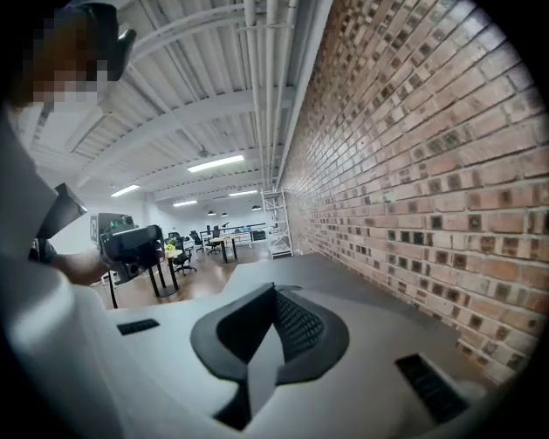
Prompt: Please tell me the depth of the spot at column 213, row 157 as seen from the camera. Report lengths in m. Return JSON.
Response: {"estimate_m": 3.05}

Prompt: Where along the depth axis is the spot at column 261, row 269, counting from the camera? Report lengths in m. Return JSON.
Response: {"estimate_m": 1.04}

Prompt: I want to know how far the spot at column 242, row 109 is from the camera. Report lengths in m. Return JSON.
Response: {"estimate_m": 1.45}

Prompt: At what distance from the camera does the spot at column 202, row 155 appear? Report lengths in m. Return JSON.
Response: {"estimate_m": 2.11}

